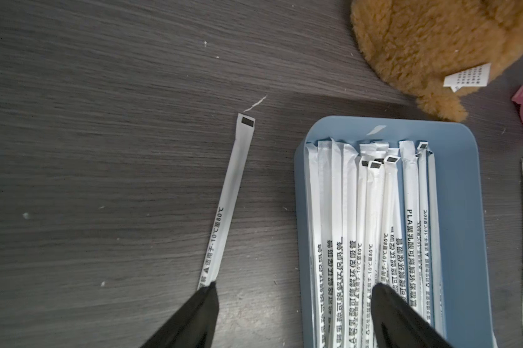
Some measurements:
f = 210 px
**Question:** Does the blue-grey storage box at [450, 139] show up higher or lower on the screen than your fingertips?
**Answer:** higher

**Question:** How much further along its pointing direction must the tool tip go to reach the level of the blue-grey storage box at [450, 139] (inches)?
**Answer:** about 5.7 inches

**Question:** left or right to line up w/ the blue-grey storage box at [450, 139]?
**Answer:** right

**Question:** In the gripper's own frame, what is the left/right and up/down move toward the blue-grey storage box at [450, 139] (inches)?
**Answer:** 6.4 inches right and 1.1 inches up

